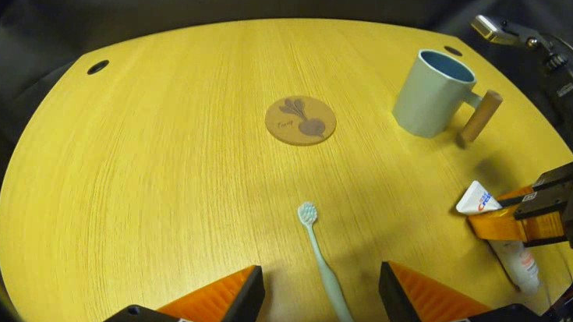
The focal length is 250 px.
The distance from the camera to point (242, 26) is 0.48 m.
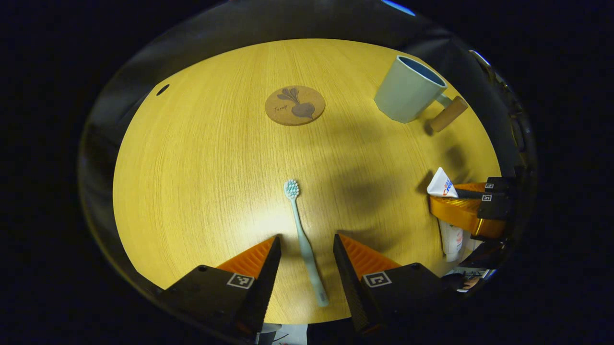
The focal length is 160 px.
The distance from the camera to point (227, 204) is 0.15 m.
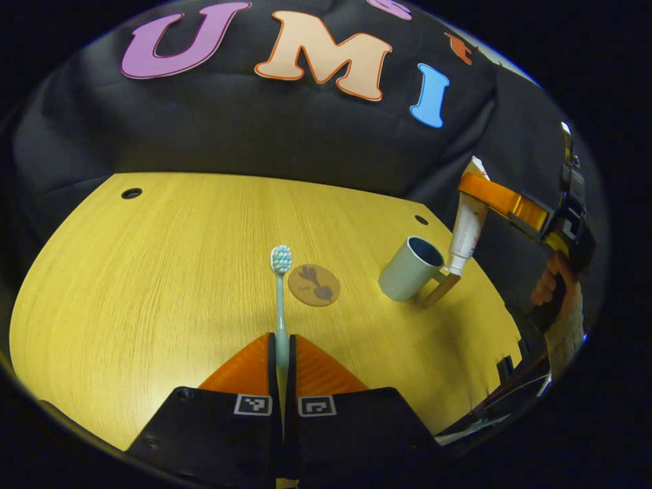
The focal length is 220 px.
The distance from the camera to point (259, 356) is 0.11 m.
